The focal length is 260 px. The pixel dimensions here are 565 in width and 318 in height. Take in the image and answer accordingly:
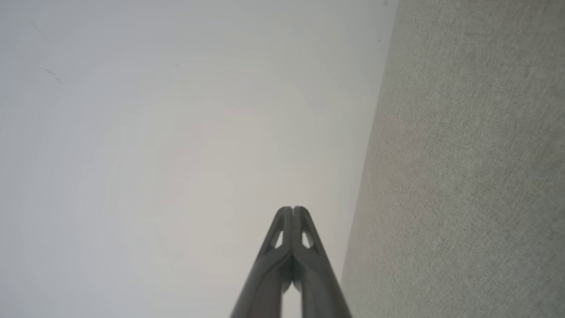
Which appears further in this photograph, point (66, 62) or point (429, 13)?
point (66, 62)

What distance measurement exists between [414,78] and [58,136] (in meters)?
0.77

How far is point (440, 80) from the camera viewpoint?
0.21 meters

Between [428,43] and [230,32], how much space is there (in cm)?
40.4

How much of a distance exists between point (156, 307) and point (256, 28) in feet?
3.18

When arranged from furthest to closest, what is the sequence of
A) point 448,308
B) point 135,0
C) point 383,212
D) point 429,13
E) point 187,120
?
1. point 187,120
2. point 135,0
3. point 383,212
4. point 429,13
5. point 448,308

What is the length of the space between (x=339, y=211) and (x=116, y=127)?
0.60 metres

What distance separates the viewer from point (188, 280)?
84.2 cm

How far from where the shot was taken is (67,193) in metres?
0.68

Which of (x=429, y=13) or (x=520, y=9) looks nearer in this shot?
(x=520, y=9)

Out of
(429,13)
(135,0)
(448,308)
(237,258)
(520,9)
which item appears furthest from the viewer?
(237,258)

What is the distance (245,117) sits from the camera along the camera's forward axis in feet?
1.99

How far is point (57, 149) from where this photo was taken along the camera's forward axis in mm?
644

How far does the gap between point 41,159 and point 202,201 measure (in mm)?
413

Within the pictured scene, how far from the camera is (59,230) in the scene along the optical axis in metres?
0.70

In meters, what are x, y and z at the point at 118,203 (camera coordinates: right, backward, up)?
(-0.447, -0.713, -0.121)

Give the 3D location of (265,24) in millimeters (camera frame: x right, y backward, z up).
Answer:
(-34, -521, 264)

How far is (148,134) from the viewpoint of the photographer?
2.040 ft

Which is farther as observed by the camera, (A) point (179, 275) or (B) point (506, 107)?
(A) point (179, 275)

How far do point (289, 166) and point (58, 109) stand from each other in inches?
21.71

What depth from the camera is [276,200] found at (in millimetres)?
709

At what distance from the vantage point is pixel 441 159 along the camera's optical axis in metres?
0.20

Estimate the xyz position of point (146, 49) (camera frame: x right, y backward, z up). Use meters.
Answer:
(-0.276, -0.540, 0.223)
